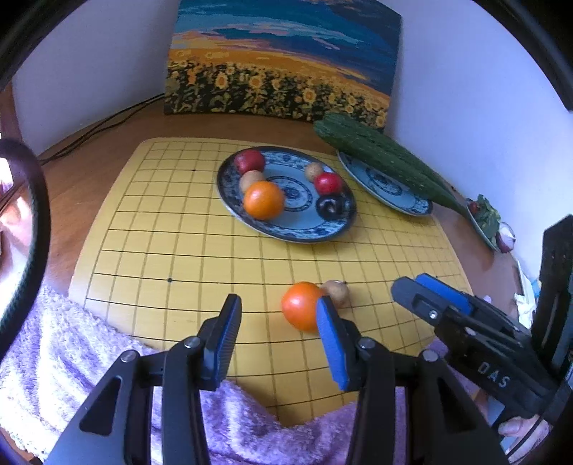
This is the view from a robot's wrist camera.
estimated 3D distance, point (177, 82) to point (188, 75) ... 22 millimeters
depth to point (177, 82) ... 280 millimeters
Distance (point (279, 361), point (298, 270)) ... 76 millimeters
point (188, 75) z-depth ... 278 millimeters
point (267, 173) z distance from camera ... 241 millimeters
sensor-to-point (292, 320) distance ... 132 millimeters
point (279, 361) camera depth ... 130 millimeters
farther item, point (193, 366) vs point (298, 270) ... point (298, 270)
